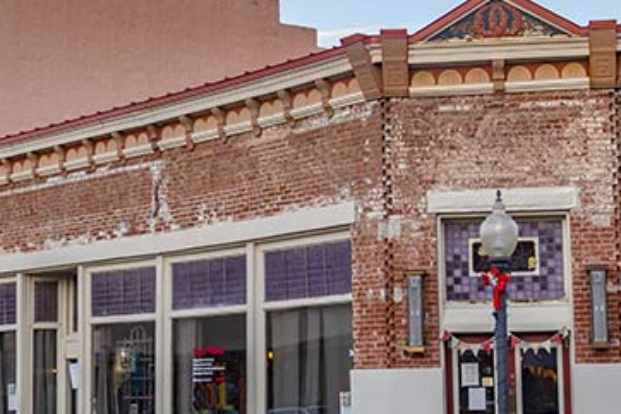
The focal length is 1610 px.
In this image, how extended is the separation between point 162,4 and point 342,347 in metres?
15.2

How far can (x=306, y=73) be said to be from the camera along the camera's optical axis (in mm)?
22726

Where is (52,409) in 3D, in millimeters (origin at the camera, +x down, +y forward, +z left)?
(3667, 29094, 4678)

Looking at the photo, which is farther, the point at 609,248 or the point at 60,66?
the point at 60,66

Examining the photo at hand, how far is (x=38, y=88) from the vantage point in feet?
110

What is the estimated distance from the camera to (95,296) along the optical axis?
27.6 metres

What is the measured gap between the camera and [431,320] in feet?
70.0

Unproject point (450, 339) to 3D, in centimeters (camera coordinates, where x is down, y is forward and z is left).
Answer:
(175, 2141, -185)

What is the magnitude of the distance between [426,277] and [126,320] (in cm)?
730

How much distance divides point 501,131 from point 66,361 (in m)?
10.6

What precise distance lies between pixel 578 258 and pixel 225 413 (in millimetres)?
6564

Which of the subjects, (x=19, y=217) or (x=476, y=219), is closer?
(x=476, y=219)

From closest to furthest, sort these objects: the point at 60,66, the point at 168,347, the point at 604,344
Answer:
1. the point at 604,344
2. the point at 168,347
3. the point at 60,66

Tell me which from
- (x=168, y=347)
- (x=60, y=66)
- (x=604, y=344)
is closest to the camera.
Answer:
(x=604, y=344)

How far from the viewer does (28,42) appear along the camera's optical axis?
3353 centimetres

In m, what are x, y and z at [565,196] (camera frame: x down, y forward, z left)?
(-0.14, 21.18, -3.34)

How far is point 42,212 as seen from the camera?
2854cm

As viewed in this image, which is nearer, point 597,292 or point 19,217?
point 597,292

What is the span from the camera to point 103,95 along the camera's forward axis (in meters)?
34.6

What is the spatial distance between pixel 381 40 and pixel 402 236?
263cm

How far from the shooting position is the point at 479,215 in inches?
847

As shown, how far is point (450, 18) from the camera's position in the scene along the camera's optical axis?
2153 cm

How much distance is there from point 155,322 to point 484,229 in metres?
9.92
